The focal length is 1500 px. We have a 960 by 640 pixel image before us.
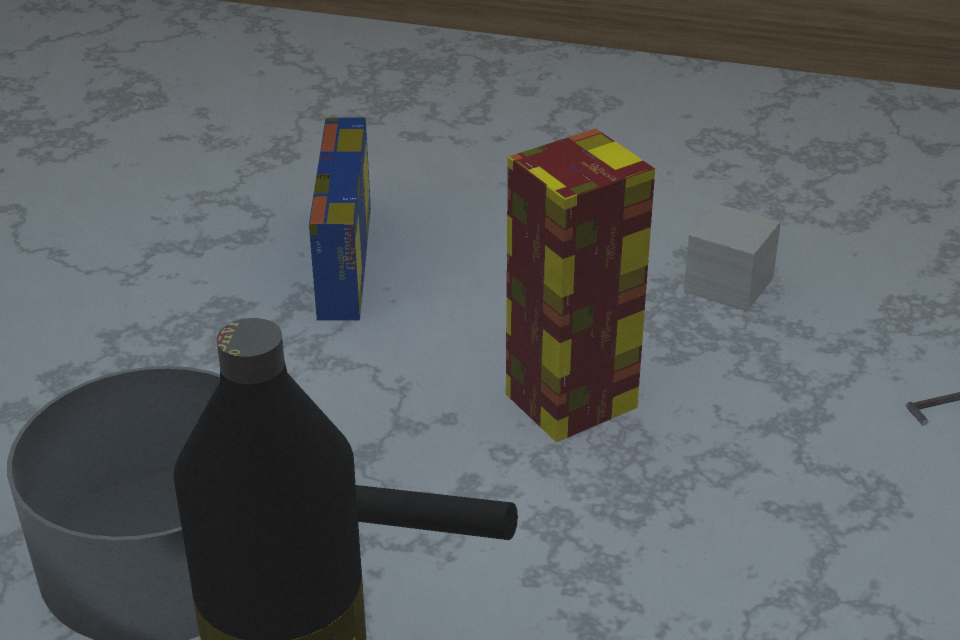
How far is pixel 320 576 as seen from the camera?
73.0 cm

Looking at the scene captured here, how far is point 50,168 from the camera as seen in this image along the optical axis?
4.710ft

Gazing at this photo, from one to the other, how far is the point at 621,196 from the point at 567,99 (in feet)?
1.829

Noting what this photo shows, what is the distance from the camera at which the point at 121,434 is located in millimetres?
1044

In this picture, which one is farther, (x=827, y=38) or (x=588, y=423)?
(x=827, y=38)

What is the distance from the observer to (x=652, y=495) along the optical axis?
105.7cm

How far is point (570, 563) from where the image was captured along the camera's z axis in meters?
1.003

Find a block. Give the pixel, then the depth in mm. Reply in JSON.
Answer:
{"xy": [731, 257], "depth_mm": 1218}

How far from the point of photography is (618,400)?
1.119 m

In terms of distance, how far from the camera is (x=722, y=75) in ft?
5.221

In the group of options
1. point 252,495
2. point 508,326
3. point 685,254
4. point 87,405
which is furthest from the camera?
point 685,254

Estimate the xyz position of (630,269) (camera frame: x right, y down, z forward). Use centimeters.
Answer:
(10.6, -3.6, 105.2)

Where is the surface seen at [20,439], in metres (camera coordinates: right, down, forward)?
(-0.296, 0.077, 0.964)

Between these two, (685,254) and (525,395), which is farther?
(685,254)

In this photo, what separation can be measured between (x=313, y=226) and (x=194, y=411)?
20.4cm

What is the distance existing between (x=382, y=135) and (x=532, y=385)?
18.33 inches

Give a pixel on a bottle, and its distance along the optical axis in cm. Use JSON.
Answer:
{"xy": [269, 504], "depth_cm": 69.7}

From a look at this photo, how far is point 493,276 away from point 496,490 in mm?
271

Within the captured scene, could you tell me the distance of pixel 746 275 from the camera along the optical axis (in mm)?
1220
